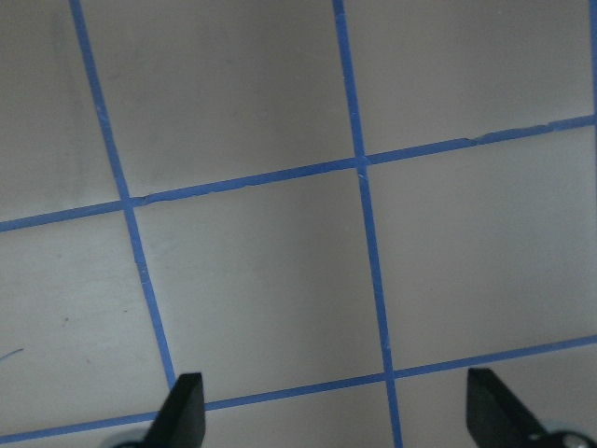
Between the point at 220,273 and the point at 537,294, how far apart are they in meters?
0.343

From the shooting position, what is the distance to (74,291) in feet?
1.491

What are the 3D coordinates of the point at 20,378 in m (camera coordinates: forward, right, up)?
(0.475, -0.315, -0.174)

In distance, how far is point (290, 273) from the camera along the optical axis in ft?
1.495

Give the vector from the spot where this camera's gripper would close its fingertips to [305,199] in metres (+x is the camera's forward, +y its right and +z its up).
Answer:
(0.279, -0.009, 0.082)

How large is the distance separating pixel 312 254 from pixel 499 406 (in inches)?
13.17

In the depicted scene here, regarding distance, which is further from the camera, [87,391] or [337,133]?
[87,391]

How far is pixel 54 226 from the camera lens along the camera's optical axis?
0.439 metres

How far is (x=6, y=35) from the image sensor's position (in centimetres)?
40.0

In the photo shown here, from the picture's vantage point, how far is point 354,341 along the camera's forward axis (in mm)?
474

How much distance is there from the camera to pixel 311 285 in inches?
18.07

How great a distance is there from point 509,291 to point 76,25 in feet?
1.671

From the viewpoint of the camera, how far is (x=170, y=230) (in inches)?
17.44

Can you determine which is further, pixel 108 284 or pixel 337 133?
pixel 108 284

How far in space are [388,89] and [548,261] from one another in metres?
0.251

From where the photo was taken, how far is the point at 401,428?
49.9 centimetres

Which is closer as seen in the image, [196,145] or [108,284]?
[196,145]

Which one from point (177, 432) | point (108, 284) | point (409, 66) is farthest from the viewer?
point (108, 284)

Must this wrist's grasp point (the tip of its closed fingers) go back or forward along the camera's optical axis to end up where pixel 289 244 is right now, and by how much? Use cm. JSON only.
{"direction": "forward", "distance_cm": 28.9}

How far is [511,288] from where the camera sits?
46.6cm

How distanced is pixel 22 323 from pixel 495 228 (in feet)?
1.682

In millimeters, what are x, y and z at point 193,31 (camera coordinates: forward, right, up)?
(403, -103, 177)

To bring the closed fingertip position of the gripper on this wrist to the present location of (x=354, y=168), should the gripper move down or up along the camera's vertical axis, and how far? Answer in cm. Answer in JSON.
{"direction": "up", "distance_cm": 11.3}

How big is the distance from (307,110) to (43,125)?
0.257m

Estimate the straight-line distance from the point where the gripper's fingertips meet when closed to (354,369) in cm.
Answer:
34.1

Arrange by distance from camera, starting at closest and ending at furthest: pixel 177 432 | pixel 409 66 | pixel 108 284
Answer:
1. pixel 177 432
2. pixel 409 66
3. pixel 108 284

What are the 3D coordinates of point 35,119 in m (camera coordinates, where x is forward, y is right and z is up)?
(0.417, -0.260, 0.099)
